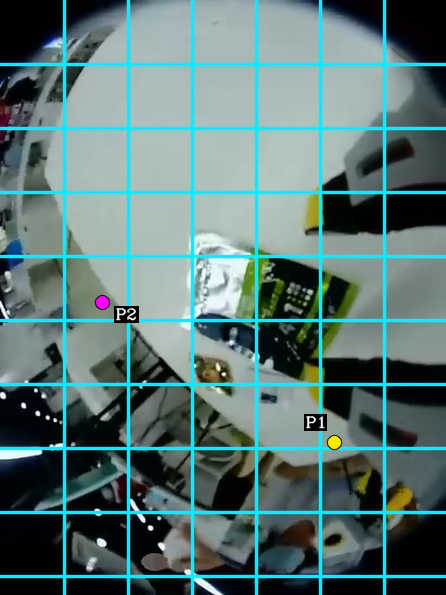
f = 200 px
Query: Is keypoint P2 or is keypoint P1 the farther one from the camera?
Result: Keypoint P2
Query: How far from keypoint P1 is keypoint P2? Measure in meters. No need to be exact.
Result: 2.33 metres
